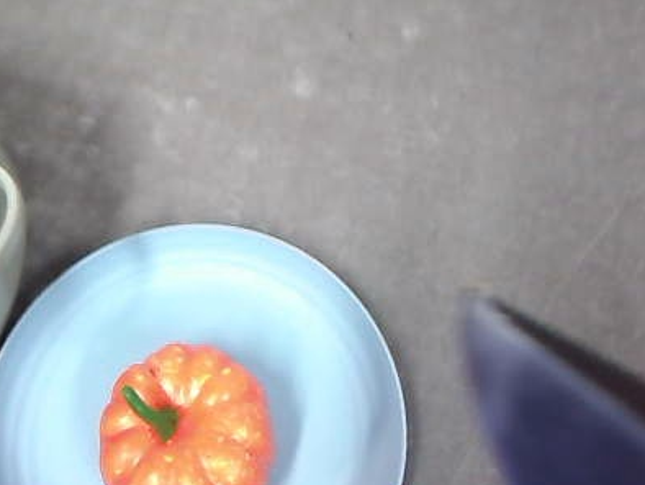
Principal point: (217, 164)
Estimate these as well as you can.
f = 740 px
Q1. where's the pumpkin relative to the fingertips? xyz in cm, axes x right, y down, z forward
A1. -1.2, 8.5, 17.5

